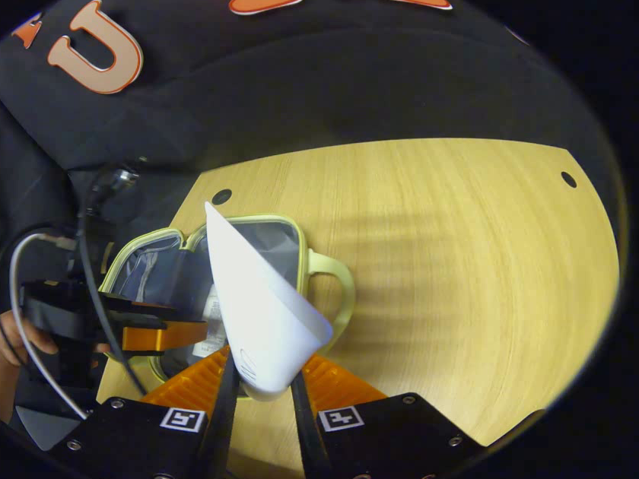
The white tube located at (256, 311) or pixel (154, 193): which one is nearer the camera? The white tube located at (256, 311).
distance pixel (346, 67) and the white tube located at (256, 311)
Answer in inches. Approximately 17.1 inches.
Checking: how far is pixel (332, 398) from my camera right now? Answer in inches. Approximately 3.3 inches.
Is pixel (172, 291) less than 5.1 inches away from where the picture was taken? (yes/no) No.
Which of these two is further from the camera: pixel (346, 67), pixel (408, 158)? Pixel (408, 158).
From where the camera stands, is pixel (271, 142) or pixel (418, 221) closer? Pixel (418, 221).
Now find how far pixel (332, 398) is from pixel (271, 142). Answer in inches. Approximately 21.2 inches.
